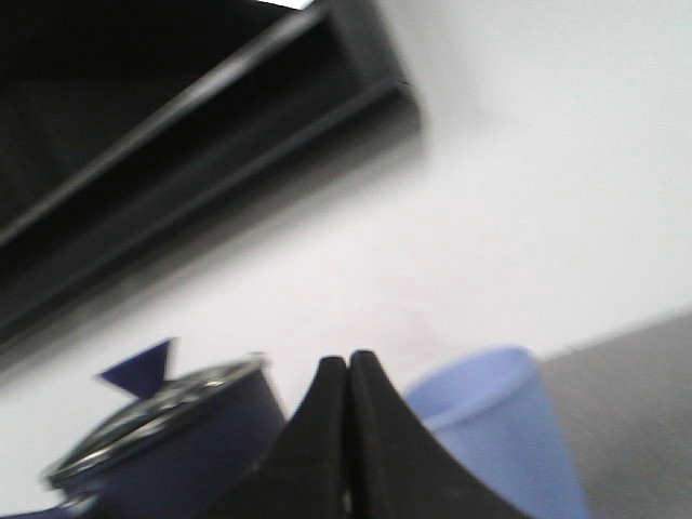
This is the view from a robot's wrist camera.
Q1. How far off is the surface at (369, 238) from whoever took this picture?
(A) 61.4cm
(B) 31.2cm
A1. (A) 61.4cm

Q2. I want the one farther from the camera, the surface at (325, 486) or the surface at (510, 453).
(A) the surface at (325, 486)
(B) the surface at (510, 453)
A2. (B) the surface at (510, 453)

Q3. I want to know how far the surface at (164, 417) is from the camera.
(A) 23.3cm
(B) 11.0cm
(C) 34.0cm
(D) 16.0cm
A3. (C) 34.0cm

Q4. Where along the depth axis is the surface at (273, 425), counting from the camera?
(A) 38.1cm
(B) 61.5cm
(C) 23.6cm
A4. (A) 38.1cm

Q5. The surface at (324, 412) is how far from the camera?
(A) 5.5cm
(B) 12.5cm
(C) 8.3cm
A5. (C) 8.3cm

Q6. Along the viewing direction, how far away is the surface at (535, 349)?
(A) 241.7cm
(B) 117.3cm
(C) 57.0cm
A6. (C) 57.0cm

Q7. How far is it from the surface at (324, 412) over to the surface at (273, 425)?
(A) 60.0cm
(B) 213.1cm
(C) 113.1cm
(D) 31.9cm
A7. (D) 31.9cm

